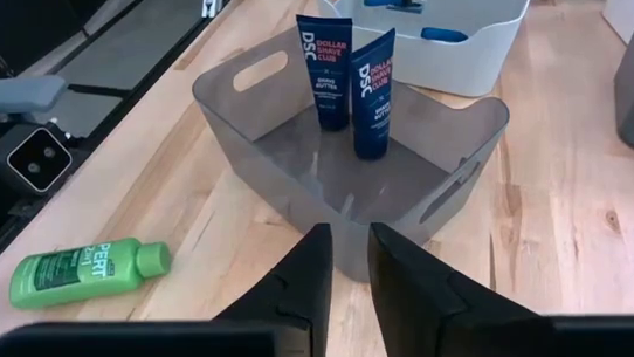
The camera sees the point at (446, 268) at a depth of 7.8 cm.
The point at (406, 290) is at a depth of 7.9 cm.
The point at (135, 35) is at a depth of 229.4 cm.
The point at (612, 151) is at a depth of 31.0 cm.
The z-distance from the camera to the point at (286, 194) is 24.5 cm.
Between the point at (171, 283) and the point at (198, 55), the greater distance from the camera belongs to the point at (198, 55).
Straight-line distance, the point at (286, 194) to the point at (446, 268): 17.3 cm.
A straight line from the point at (171, 283) to the point at (612, 151) would be 36.3 cm long.
